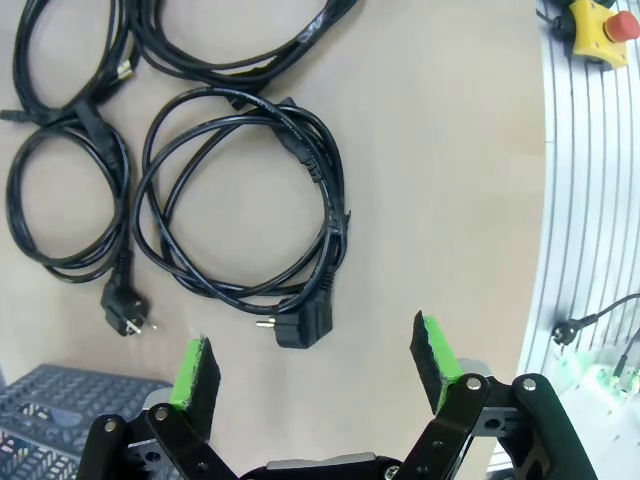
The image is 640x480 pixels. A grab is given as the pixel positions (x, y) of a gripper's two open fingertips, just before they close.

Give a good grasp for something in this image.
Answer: [[192, 121], [216, 169]]

